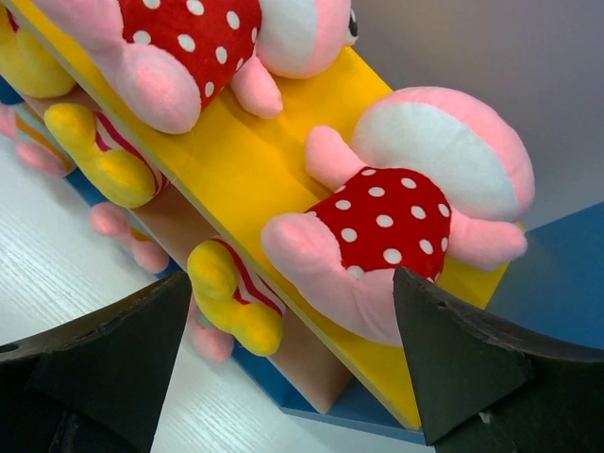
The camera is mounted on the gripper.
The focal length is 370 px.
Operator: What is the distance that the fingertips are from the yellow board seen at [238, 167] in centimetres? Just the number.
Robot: 11.3
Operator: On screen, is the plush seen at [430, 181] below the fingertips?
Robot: no
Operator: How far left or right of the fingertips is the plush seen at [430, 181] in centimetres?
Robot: right by 7.8
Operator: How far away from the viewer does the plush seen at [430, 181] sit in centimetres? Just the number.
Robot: 21.4
